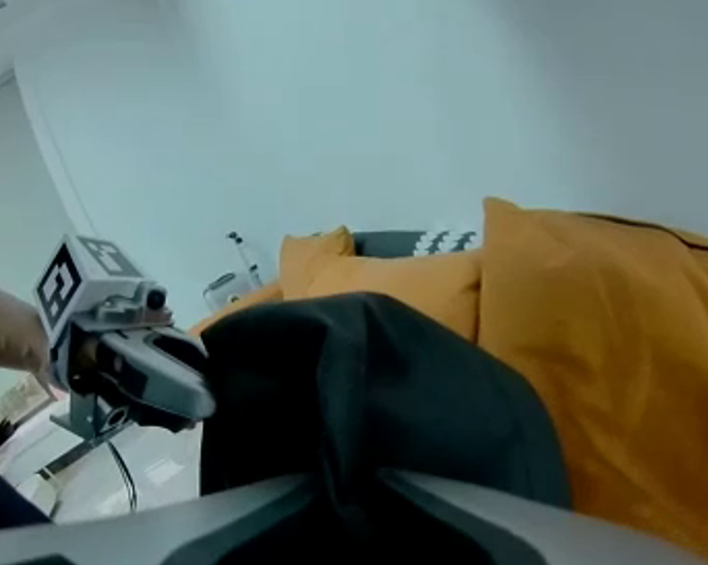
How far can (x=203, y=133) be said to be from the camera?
69.57 inches

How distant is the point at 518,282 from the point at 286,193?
1054mm

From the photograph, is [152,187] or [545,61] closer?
[545,61]

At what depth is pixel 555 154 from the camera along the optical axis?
0.35 metres

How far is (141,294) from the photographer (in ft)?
0.79

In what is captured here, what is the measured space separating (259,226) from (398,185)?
117.6cm

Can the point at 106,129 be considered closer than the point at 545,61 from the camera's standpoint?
No

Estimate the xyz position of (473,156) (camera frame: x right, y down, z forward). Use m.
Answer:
(0.187, -0.204, 0.469)

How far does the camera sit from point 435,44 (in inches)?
16.32

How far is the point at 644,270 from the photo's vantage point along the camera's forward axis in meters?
0.18

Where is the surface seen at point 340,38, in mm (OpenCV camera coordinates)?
(-30, -507, 573)

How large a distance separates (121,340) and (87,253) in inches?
3.11

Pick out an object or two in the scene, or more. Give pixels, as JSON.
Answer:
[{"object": "backpack", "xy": [381, 390]}]

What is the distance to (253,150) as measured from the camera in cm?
126.7

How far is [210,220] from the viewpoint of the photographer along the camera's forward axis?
186.7cm

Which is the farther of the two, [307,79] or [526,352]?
[307,79]

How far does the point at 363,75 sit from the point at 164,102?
5.630ft

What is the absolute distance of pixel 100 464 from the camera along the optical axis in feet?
5.29
